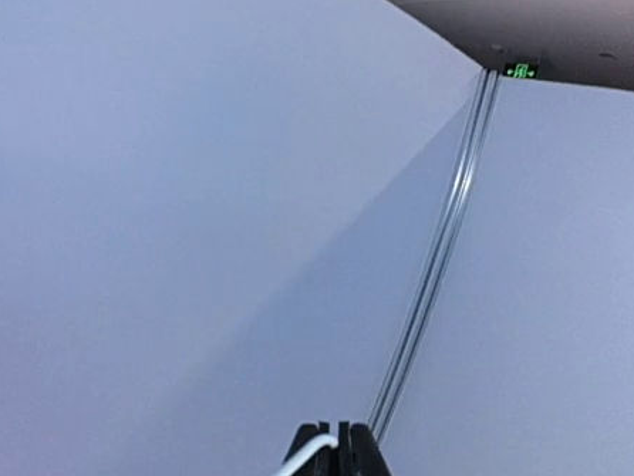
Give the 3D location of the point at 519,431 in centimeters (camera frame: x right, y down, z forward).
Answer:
(33.9, 33.4, 73.3)

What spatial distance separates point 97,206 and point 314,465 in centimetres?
53.5

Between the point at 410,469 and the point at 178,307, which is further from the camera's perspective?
the point at 410,469

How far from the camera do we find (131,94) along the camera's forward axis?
1.713ft

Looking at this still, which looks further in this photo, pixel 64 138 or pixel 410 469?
pixel 410 469

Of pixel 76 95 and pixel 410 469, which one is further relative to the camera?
pixel 410 469

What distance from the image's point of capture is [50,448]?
57.8 cm

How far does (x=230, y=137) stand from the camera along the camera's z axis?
0.61 meters

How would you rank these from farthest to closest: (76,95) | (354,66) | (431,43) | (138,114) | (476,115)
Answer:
1. (476,115)
2. (431,43)
3. (354,66)
4. (138,114)
5. (76,95)

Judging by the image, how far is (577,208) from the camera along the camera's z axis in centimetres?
71.8

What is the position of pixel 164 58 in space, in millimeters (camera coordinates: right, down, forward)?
(-184, -211, 531)

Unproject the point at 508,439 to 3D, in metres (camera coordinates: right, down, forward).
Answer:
(0.325, 0.355, 0.747)

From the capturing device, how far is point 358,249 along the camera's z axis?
2.623 feet

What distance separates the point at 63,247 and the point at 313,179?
0.36m

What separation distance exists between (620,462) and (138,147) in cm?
81.5

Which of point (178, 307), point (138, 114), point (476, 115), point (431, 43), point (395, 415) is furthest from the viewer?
point (395, 415)

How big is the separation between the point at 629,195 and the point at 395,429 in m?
0.63

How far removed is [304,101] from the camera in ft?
2.17

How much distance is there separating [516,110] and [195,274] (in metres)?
0.64

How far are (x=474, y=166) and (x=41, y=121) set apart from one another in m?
0.74

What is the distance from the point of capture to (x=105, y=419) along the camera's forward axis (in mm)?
619

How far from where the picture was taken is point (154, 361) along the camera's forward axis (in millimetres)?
641

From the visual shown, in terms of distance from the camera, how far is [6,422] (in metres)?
0.53
